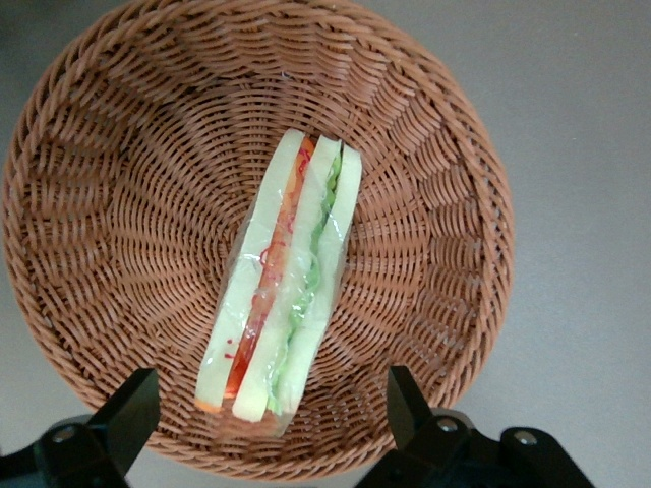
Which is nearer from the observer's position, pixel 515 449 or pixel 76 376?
pixel 515 449

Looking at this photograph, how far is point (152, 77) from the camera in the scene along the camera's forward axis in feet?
0.727

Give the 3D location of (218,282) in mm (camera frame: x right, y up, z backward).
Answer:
(-75, -22, -270)

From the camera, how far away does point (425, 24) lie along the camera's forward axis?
0.235 m

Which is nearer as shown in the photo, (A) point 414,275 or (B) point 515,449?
(B) point 515,449

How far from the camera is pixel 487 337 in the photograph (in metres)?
0.220

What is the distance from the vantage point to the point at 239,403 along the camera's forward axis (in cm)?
15.5

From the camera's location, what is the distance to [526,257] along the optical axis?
0.265m

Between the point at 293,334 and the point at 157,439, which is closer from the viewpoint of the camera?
the point at 293,334

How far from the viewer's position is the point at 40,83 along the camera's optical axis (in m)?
0.205

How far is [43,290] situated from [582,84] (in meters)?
0.354

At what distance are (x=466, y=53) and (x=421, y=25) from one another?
0.032 m

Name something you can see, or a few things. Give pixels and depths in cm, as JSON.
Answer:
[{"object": "basket", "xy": [122, 234], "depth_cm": 26.8}, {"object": "sandwich", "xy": [282, 310], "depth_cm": 17.1}]

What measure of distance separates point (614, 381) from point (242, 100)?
32.0cm

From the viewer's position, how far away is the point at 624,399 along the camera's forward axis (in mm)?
284

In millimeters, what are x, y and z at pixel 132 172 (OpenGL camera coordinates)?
(-127, 50, -255)

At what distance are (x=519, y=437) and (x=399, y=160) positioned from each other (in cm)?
17.4

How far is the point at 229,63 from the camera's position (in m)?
0.224
